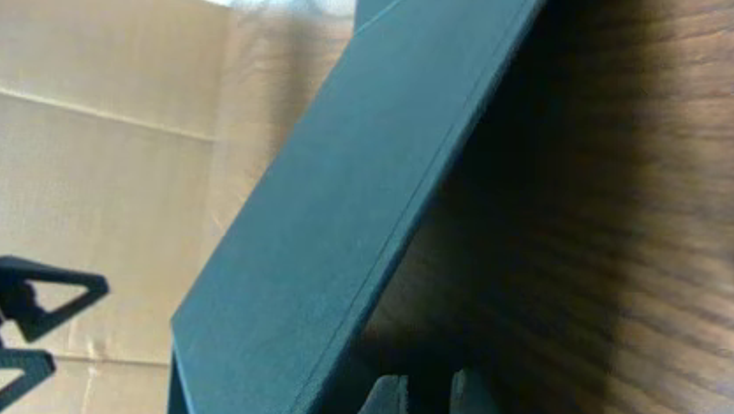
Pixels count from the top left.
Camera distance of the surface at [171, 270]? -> 96.3 cm
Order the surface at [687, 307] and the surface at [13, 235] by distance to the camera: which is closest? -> the surface at [687, 307]
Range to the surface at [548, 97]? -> 15.7 cm
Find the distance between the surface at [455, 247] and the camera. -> 19.5 cm
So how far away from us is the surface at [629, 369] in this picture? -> 12.1 cm
